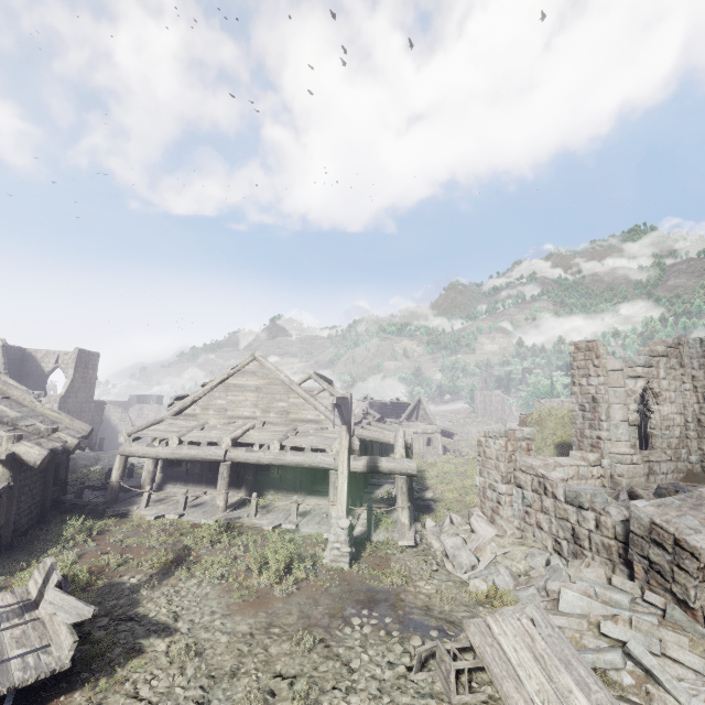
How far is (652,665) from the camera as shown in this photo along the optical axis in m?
5.80

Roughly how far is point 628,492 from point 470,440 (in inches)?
1527

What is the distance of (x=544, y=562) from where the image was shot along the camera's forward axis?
918 cm

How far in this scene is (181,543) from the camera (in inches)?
433

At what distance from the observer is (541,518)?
33.0 ft

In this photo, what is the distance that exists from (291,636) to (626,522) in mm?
7716

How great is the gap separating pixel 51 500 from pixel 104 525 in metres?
3.26

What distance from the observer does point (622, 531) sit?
797cm

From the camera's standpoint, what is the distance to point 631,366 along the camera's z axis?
14.8 m

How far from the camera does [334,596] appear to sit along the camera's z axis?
27.5ft

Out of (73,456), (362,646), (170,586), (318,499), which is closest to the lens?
(362,646)

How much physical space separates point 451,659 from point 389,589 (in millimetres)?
3244

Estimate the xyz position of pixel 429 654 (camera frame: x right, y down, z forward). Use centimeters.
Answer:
(142, 560, 653)

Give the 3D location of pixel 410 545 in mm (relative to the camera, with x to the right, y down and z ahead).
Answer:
(1884, 6298, 11484)

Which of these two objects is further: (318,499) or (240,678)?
(318,499)

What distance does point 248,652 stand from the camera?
6441mm

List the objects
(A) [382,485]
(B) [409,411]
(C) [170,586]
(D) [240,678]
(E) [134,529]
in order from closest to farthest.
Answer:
(D) [240,678] < (C) [170,586] < (E) [134,529] < (A) [382,485] < (B) [409,411]

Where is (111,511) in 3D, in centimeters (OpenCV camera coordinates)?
(-866, 573, 1269)

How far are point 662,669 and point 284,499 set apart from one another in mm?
11497

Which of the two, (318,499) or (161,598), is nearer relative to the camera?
(161,598)

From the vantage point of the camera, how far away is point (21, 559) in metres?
9.53

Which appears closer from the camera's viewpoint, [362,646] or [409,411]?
[362,646]

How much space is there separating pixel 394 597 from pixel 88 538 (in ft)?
32.0
